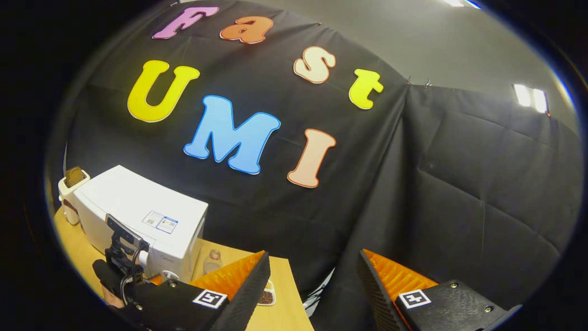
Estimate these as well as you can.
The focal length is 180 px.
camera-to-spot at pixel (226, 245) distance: 0.705 m
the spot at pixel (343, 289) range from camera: 0.621 m
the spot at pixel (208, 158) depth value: 0.649 m
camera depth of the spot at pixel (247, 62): 0.628 m
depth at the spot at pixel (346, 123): 0.812 m
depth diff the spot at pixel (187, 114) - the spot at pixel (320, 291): -0.278 m
